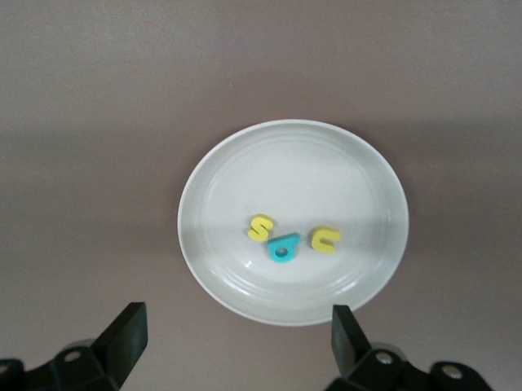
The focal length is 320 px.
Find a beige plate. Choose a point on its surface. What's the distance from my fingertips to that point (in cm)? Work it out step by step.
Where the fingertips would meet: pixel (242, 311), depth ≈ 16.4 cm
Beige plate: pixel (193, 204), depth ≈ 27.8 cm
Ahead = object depth - fingertip depth = 27.8 - 16.4 = 11.4 cm
Right of the fingertips ≈ -5.0 cm
Down from the fingertips ≈ -5.3 cm
Straight-line distance = sqrt(ahead^2 + right^2 + down^2) = sqrt(11.4^2 + (-5.0)^2 + (-5.3)^2) = 13.5 cm
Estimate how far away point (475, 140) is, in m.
0.256
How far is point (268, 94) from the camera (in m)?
0.256
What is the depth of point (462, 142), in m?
0.258
